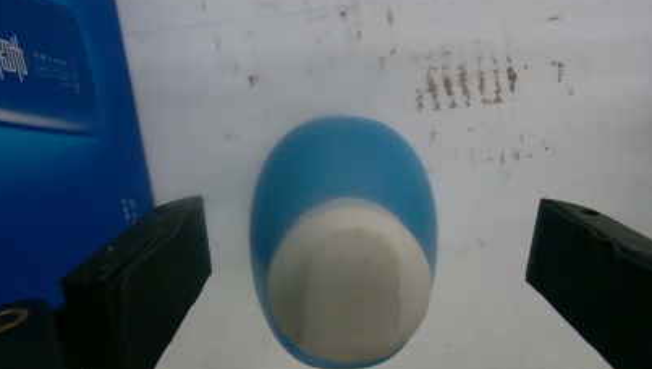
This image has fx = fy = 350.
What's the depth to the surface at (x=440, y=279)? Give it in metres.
0.267
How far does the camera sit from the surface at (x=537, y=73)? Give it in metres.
0.242
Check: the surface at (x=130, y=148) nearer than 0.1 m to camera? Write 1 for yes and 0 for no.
0
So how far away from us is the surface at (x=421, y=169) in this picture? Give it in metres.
0.253
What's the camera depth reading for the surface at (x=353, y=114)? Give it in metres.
0.248
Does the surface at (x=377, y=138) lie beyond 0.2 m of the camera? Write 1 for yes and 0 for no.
1
